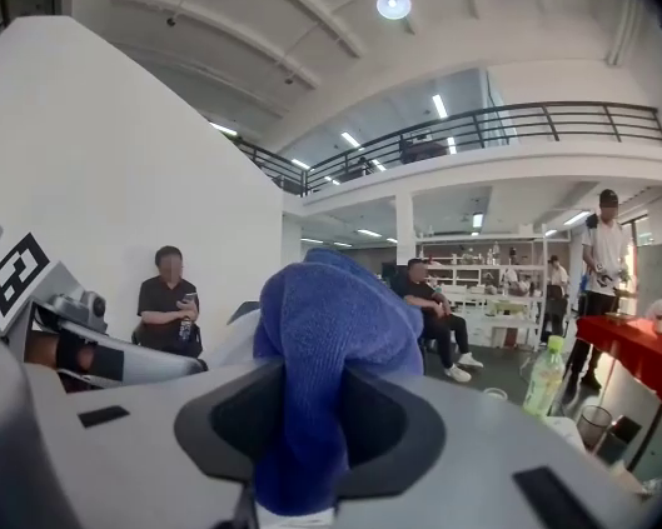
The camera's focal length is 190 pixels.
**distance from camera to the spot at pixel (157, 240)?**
1.12 m.

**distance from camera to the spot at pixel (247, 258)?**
1.80 m.

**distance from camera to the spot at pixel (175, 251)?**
1.07 m.

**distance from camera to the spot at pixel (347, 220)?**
5.50 m.

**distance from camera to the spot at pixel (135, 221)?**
0.98 m.

